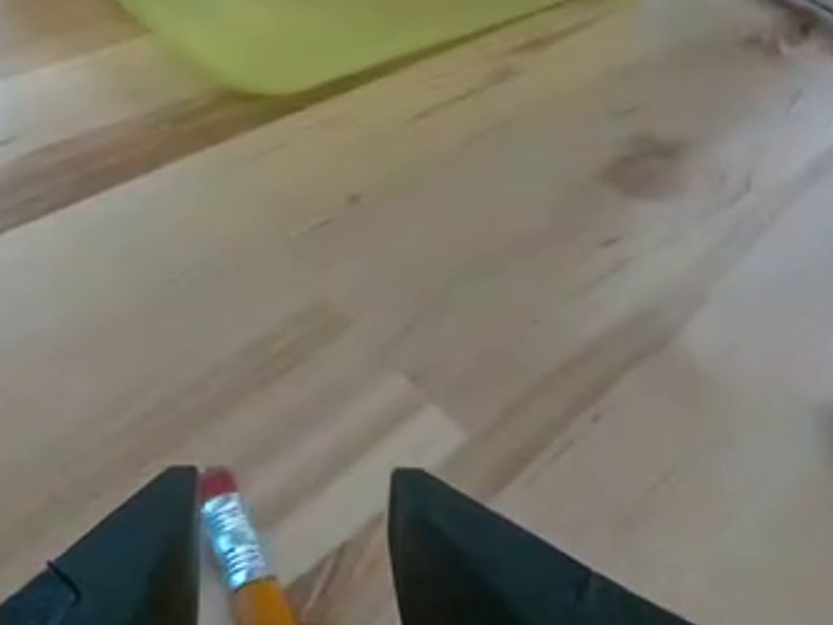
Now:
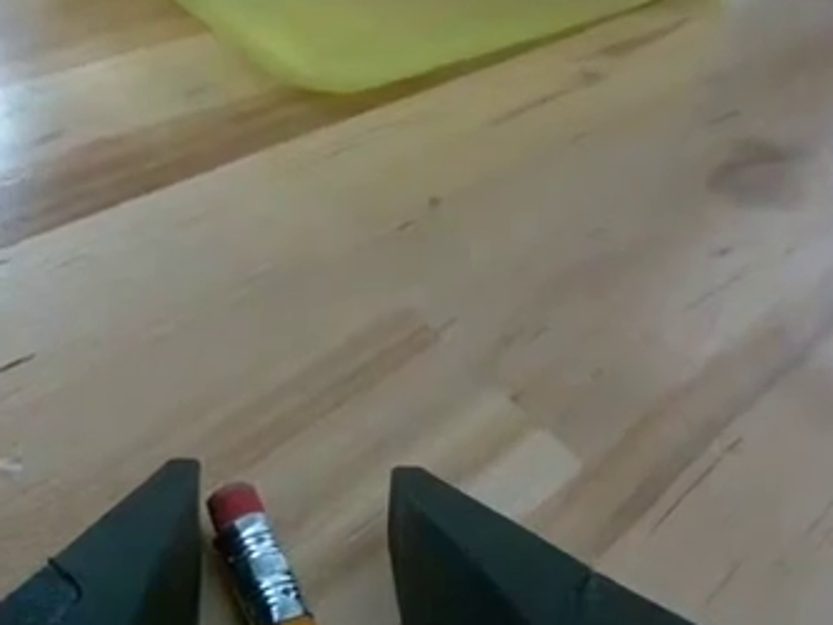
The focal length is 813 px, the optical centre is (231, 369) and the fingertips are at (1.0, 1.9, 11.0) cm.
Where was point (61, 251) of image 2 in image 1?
[17, 250]
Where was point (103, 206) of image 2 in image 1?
[56, 207]
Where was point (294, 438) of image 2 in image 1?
[222, 417]
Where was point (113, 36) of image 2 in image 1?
[64, 39]
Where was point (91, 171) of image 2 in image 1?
[44, 173]
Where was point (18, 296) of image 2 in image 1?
out of view
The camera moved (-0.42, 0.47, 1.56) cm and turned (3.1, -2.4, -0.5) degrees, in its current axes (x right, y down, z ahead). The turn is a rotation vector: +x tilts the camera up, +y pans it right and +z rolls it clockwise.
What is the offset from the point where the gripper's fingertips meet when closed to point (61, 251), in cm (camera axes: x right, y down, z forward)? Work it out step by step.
Match in image 1: (17, 250)
Lens distortion: small
With the camera's turn undone = (17, 250) rotated by (-3.1, 2.4, 0.5) degrees = (55, 294)
Parallax in y = 294 - 251 = 43 px
Pixels from centre = 294 - 369 = -75 px
Depth = (focal length * move down - pixels from centre * move ahead) / parallax = (813 * 0.47 - (-75) * 1.56) / 43 = (382.11 - (-117)) / 43 = 499.11 / 43 = 11.6 cm
Right of the camera = (x - centre x) * depth / focal length = (61 - 231) * 11.6 / 813 = -2.4 cm
Down from the camera = (y - centre y) * depth / focal length = (251 - 369) * 11.6 / 813 = -1.7 cm
From the fingertips = (right, down, depth) - fingertips = (-2.4, -1.7, 11.6) - (1.0, 1.9, 11.0) = (-3.4, -3.6, 0.6) cm
Would the fingertips close on that exact spot? no
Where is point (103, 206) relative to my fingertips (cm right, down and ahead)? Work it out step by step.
Match in image 1: (56, 207)
Lens distortion: small
With the camera's turn undone = (56, 207) rotated by (-3.1, 2.4, 0.5) degrees = (94, 252)
Parallax in y = 252 - 206 = 46 px
Pixels from centre = 252 - 369 = -117 px
Depth = (focal length * move down - pixels from centre * move ahead) / parallax = (813 * 0.47 - (-117) * 1.56) / 46 = (382.11 - (-182.52)) / 46 = 564.63 / 46 = 12.3 cm
Right of the camera = (x - centre x) * depth / focal length = (103 - 231) * 12.3 / 813 = -1.9 cm
Down from the camera = (y - centre y) * depth / focal length = (206 - 369) * 12.3 / 813 = -2.5 cm
From the fingertips = (right, down, depth) - fingertips = (-1.9, -2.5, 12.3) - (1.0, 1.9, 11.0) = (-2.9, -4.4, 1.3) cm
Would the fingertips close on that exact spot? no
